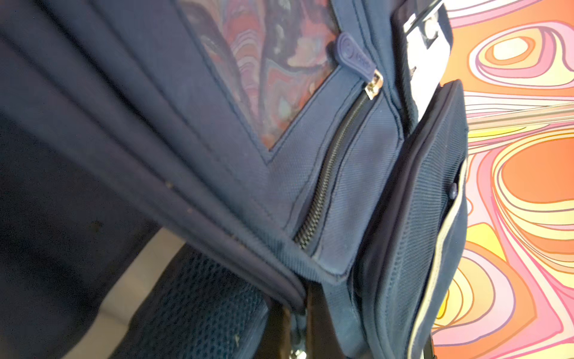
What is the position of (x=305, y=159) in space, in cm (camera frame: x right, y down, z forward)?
(0.8, -0.7, 8.8)

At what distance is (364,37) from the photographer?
120 mm

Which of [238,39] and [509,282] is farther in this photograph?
[509,282]

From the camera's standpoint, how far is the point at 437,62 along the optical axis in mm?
170

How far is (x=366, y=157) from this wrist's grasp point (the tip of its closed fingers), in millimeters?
77

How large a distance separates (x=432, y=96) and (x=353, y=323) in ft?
0.564

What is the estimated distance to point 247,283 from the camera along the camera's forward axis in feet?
0.254

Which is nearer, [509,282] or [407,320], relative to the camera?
[407,320]

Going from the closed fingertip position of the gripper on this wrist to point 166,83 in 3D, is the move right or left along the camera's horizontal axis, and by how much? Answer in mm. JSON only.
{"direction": "left", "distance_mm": 34}

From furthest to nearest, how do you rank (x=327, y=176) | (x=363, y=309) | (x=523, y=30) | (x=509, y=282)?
(x=509, y=282) > (x=523, y=30) > (x=363, y=309) > (x=327, y=176)

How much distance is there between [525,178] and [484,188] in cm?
8.5

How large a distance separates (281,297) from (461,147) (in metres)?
0.212

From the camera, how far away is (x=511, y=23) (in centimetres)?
37.9

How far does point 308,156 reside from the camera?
0.293ft

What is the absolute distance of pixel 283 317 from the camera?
2.80 inches

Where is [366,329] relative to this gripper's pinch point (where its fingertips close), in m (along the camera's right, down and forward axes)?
(0.048, 0.036, 0.027)

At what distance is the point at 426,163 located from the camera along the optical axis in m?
0.131

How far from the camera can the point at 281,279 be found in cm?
7.8

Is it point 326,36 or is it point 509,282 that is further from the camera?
point 509,282

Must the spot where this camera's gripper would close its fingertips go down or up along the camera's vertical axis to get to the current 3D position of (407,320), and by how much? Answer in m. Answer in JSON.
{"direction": "down", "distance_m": 0.048}

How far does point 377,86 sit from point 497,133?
769 mm

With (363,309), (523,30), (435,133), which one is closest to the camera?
(363,309)

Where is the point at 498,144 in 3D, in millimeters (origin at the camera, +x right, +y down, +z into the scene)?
(640, -93, 606)

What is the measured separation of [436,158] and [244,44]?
0.145m

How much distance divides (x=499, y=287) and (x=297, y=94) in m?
0.767

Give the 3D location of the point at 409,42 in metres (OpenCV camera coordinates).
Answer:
(0.083, -0.086, 0.136)

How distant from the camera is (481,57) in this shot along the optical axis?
451mm
